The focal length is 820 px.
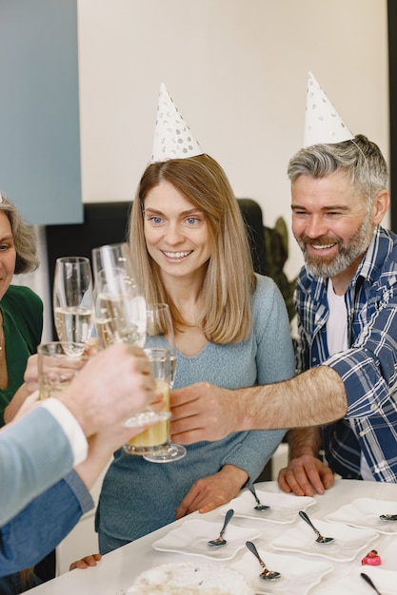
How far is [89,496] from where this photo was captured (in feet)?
3.61

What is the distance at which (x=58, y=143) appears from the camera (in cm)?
281

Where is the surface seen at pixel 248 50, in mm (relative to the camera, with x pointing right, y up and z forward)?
(240, 1195, 3961)

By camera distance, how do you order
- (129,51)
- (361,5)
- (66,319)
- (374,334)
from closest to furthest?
(66,319) < (374,334) < (129,51) < (361,5)

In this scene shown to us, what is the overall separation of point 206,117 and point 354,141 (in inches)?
64.0

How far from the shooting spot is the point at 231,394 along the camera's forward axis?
169 centimetres

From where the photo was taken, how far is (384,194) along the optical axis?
2.23 meters

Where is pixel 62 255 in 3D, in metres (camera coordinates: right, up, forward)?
(-0.50, 0.16, 3.04)

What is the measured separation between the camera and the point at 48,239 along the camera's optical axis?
3.01m

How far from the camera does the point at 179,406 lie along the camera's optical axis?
5.06 ft

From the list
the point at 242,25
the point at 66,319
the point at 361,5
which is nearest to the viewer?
the point at 66,319

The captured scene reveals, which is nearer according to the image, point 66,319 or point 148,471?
point 66,319

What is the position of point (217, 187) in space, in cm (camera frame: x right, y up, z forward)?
(5, 28, 206)

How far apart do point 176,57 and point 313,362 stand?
1.82 m

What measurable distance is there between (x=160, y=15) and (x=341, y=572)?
106 inches

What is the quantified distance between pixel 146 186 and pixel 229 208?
22 cm

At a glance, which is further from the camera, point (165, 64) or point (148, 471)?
point (165, 64)

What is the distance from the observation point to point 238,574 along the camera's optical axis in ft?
4.24

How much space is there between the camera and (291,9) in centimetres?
416

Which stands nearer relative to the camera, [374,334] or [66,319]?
[66,319]

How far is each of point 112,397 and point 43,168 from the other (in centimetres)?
190

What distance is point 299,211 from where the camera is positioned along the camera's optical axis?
86.9 inches

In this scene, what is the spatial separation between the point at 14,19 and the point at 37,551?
2.01 meters
